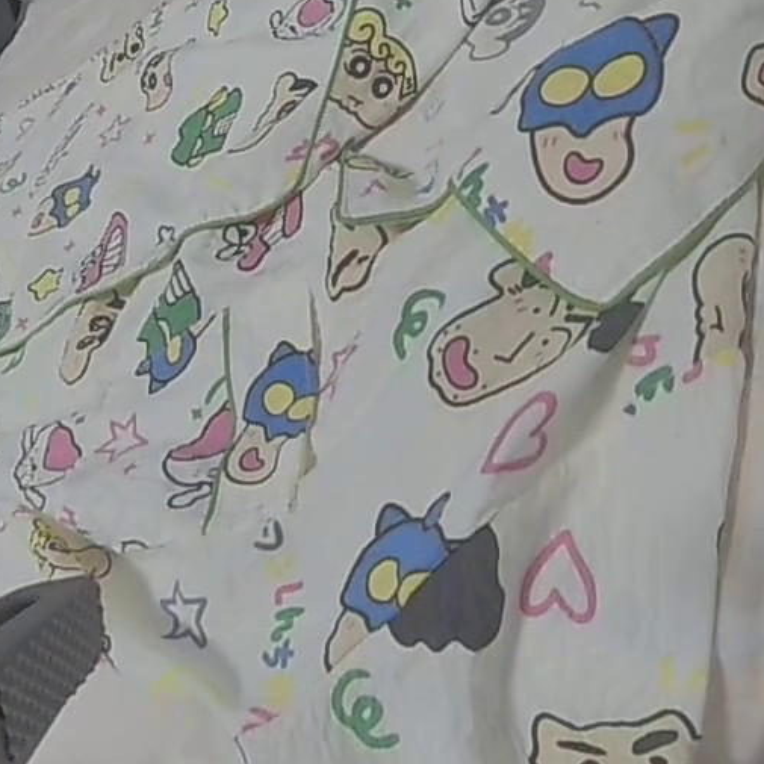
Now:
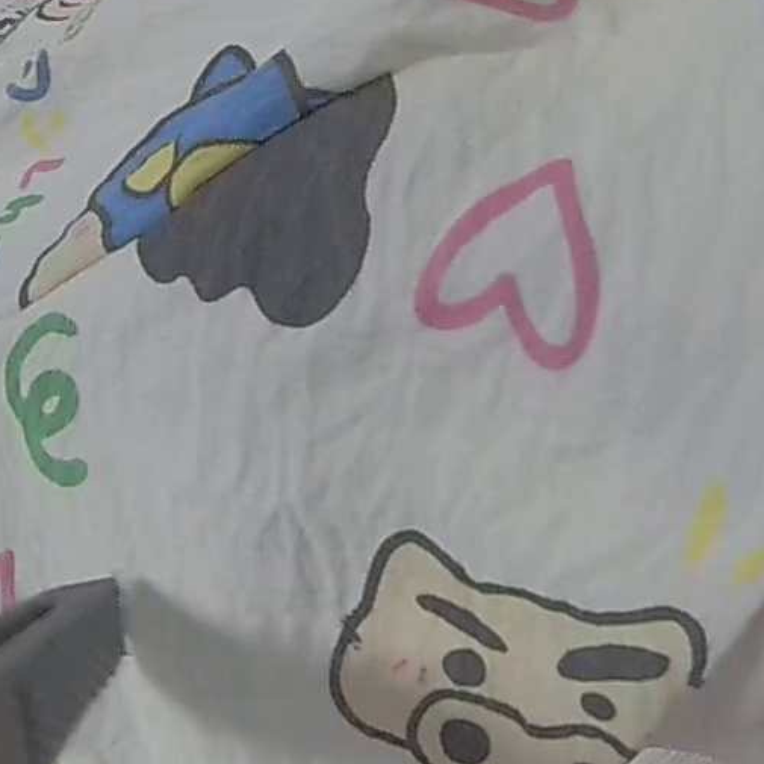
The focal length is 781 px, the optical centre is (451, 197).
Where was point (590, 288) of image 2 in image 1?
[591, 585]
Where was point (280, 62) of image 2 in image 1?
[428, 521]
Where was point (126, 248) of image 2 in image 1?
[381, 630]
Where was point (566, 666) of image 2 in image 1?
[636, 750]
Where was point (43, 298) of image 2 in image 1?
[340, 663]
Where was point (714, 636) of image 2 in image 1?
[690, 715]
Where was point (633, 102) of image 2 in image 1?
[586, 503]
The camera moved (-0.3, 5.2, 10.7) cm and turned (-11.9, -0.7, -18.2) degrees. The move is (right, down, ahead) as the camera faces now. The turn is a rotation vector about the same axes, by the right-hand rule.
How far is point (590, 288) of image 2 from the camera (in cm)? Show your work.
Match in image 1: (591, 585)
Lens distortion: too large to triangulate
Estimated depth ~ 8.0 cm
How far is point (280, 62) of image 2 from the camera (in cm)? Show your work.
Match in image 1: (428, 521)
Lens distortion: too large to triangulate
Estimated depth ~ 9.8 cm
